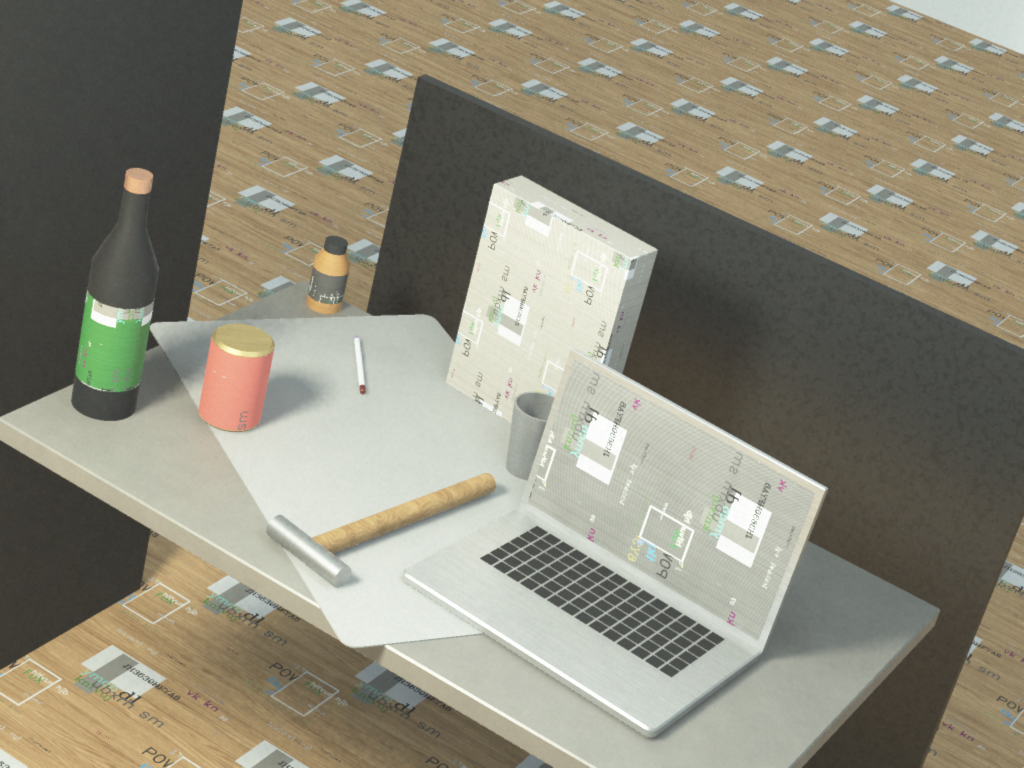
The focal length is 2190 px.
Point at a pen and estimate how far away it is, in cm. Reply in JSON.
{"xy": [359, 365], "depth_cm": 277.3}
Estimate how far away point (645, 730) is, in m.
2.246
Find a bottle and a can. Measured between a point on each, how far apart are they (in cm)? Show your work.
Bottle: at (329, 277), depth ≈ 286.4 cm
Can: at (236, 377), depth ≈ 253.9 cm
Offset in the image plane ≈ 15.5 cm
Depth offset = 286.4 - 253.9 = 32.5 cm
Straight-line distance = √(offset in the image plane² + depth offset²) = √(15.5² + 32.5²) = 36.0 cm
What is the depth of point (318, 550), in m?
2.363
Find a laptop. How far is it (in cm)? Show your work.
Location: (633, 552)
Opposite edges: (545, 671), (705, 420)
Apparent size = √((705 - 545)² + (671 - 420)²) = 298 px
Actual size ≈ 33.2 cm
Distance = focal length · actual size / apparent size = 2190 · 33.2 / 298 = 244.0 cm
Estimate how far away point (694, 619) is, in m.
2.436
